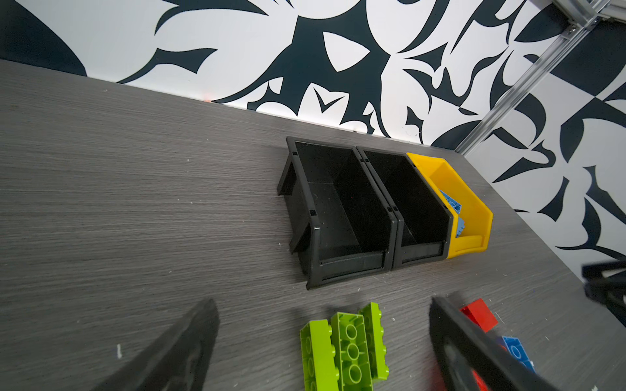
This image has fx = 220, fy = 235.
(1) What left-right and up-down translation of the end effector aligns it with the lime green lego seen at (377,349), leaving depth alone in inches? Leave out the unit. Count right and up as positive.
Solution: [+2.3, -5.7]
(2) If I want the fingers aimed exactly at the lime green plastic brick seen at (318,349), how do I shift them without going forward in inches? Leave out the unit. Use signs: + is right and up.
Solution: [+0.0, -4.8]
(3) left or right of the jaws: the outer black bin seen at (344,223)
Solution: right
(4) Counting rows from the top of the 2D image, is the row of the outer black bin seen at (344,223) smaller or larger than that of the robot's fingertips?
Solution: smaller
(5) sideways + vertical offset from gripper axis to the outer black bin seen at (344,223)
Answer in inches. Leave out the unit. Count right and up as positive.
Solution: [+1.6, -4.6]
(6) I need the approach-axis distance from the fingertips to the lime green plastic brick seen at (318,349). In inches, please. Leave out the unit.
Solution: 2.0
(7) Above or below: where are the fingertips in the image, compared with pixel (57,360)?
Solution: above
